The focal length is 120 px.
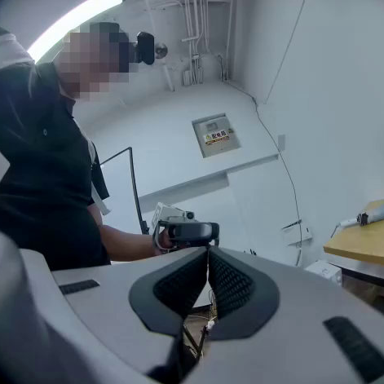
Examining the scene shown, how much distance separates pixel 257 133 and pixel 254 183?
619 millimetres

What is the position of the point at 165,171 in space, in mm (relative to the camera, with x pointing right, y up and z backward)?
(-289, 222, -1352)

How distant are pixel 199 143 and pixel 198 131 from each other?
18.1cm

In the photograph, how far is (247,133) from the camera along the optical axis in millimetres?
1251

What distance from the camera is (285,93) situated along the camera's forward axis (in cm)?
77.6

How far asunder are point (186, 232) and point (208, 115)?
5.185 ft

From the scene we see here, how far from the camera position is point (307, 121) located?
0.690 meters

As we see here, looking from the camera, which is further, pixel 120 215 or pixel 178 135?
pixel 178 135

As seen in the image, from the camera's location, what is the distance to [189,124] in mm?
1418

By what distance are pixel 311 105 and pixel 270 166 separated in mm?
739

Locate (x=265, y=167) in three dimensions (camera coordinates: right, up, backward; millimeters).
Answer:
(794, 267, -1179)

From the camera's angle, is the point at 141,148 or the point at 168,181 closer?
the point at 168,181

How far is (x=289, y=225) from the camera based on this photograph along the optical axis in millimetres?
1019

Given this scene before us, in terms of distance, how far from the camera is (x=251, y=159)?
3.883 feet

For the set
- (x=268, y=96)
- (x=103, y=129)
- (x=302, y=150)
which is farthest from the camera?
(x=103, y=129)

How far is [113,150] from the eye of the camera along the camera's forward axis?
5.185 feet

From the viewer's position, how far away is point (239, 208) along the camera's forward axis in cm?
118.6
